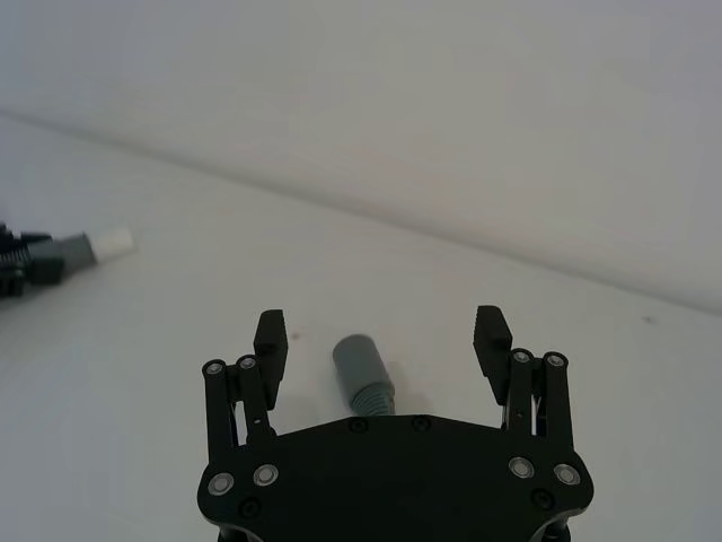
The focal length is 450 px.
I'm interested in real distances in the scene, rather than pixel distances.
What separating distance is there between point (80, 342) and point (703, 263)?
493mm

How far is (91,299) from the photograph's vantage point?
12.76 inches

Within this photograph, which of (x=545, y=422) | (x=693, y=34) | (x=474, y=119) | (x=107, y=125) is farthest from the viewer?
(x=107, y=125)

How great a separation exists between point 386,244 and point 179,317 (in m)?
0.199

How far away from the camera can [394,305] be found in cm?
36.0

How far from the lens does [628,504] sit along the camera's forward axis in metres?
0.236

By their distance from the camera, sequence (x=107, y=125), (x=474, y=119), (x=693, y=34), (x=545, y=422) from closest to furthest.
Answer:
(x=545, y=422), (x=693, y=34), (x=474, y=119), (x=107, y=125)

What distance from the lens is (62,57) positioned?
47.9 cm

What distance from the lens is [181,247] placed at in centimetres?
38.5

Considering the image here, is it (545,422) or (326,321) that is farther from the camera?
(326,321)

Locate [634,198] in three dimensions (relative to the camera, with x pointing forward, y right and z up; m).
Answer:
(0.364, 0.225, 0.060)

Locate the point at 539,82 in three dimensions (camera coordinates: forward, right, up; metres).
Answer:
(0.346, 0.139, 0.148)

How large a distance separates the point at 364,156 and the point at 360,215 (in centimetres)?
6.0

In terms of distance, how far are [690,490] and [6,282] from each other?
0.447 metres

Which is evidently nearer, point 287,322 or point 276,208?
point 287,322

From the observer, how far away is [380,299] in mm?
366

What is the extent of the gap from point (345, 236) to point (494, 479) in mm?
346

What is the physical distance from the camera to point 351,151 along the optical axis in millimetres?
448

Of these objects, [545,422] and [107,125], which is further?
[107,125]

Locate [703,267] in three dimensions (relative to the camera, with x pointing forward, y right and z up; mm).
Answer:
(379, 294, 3)

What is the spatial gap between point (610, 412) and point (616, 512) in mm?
66

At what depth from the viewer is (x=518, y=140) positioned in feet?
1.236

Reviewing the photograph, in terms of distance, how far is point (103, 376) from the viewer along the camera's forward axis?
27.7 cm
